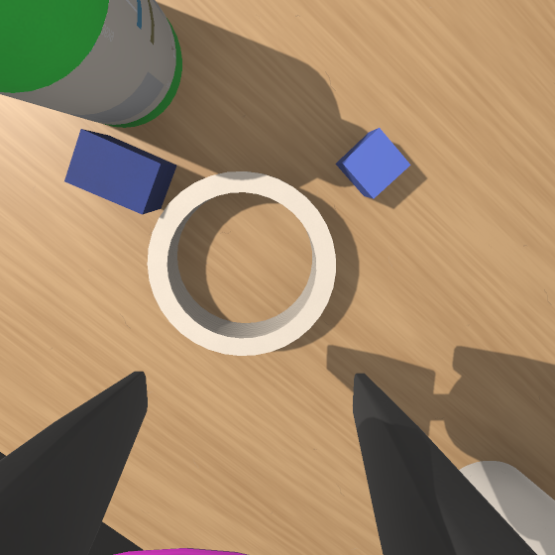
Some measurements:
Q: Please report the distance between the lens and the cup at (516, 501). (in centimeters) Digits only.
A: 23.2
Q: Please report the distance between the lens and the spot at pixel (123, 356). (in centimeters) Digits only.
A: 25.7
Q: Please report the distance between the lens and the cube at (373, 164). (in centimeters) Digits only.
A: 20.9
